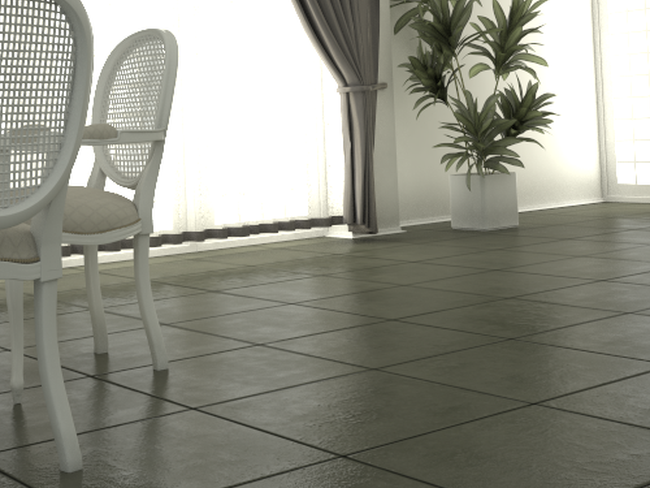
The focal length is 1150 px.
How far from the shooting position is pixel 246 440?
2745 millimetres

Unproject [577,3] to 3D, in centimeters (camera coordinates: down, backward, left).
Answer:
(-191, -900, -202)

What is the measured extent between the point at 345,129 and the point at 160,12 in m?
1.35

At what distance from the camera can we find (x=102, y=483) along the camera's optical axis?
2471 millimetres

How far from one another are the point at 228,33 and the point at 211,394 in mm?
3722

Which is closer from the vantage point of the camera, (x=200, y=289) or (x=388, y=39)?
(x=200, y=289)

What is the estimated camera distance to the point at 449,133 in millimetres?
8187

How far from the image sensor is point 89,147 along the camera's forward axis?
603 centimetres

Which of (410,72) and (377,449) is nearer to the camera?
(377,449)

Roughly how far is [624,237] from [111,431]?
438 centimetres

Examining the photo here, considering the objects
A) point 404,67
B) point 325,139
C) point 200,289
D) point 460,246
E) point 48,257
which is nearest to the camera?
point 48,257

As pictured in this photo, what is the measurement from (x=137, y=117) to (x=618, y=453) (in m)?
1.89

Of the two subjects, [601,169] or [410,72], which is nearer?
[410,72]

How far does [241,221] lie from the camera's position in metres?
7.08

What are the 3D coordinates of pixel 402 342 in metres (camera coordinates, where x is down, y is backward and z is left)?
(0.32, -3.82, -0.25)

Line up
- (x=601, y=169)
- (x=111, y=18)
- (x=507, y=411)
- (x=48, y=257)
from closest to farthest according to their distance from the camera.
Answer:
(x=48, y=257) < (x=507, y=411) < (x=111, y=18) < (x=601, y=169)

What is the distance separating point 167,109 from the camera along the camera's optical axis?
3.50 metres

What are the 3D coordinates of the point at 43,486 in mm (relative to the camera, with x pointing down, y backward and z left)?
(494, -2470, 583)

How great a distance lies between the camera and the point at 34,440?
2.83m

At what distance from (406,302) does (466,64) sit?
399 centimetres

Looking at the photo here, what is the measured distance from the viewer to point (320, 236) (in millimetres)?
7445

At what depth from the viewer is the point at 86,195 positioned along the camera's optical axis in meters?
3.42

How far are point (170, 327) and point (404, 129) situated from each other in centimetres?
393
